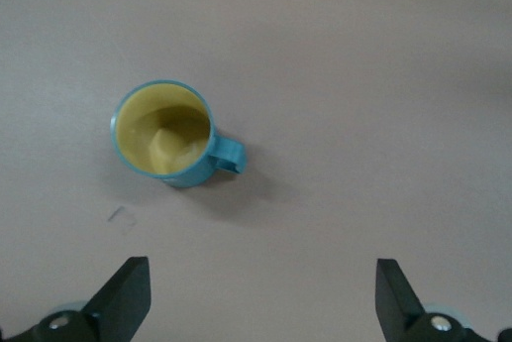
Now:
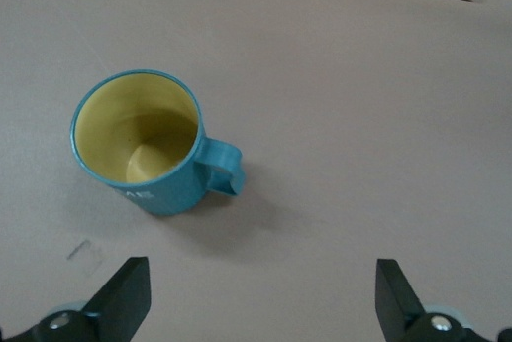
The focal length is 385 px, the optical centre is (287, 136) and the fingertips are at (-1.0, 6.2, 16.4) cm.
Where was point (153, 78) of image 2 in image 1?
[171, 86]
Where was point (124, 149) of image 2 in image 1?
[147, 135]
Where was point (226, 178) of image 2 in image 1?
[231, 164]
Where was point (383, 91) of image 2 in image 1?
[369, 80]
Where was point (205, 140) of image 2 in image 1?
[216, 138]
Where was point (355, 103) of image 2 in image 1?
[344, 90]
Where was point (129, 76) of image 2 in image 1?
[152, 85]
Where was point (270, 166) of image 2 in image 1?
[268, 146]
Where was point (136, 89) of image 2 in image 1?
[156, 94]
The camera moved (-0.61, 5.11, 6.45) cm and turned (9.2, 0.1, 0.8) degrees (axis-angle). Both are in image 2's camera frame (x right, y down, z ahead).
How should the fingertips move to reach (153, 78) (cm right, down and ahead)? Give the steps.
Same point in image 1: (171, 86)
Lens distortion: small
Without the rotation = (171, 86) rotated by (-9.2, -0.1, -0.8) degrees = (171, 150)
Shift in y = 150 - 78 = 72 px
Pixels from centre = 150 - 136 = 14 px
Depth = (focal length * move down - pixels from centre * move ahead) / shift = (385 * 5.11 - 14 * 6.45) / 72 = (1967.35 - 90.3) / 72 = 1877.05 / 72 = 26.1 cm
Right of the camera = (x - centre x) * depth / focal length = (153 - 287) * 26.1 / 385 = -9.1 cm
Down from the camera = (y - centre y) * depth / focal length = (78 - 136) * 26.1 / 385 = -3.9 cm
Offset = (right, down, depth) - fingertips = (-9.1, -3.9, 26.1) - (-1.0, 6.2, 16.4) = (-8.1, -10.1, 9.7) cm
If I closed now, would that point be between the fingertips? no
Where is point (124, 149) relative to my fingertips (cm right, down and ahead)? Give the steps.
Same point in image 1: (147, 135)
Lens distortion: small
Without the rotation = (147, 135) rotated by (-9.2, -0.1, -0.8) degrees = (145, 199)
Shift in y = 199 - 149 = 50 px
Pixels from centre = 199 - 136 = 63 px
Depth = (focal length * move down - pixels from centre * move ahead) / shift = (385 * 5.11 - 63 * 6.45) / 50 = (1967.35 - 406.35) / 50 = 1561 / 50 = 31.2 cm
Right of the camera = (x - centre x) * depth / focal length = (124 - 287) * 31.2 / 385 = -13.2 cm
Down from the camera = (y - centre y) * depth / focal length = (149 - 136) * 31.2 / 385 = 1.1 cm
Offset = (right, down, depth) - fingertips = (-13.2, 1.1, 31.2) - (-1.0, 6.2, 16.4) = (-12.2, -5.1, 14.8) cm
If I closed now, would that point be between the fingertips? no
